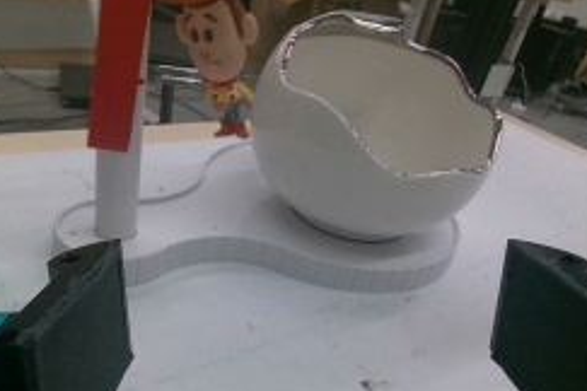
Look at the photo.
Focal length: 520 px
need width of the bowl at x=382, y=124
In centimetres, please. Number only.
12.4
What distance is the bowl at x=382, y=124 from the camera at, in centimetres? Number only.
33.0
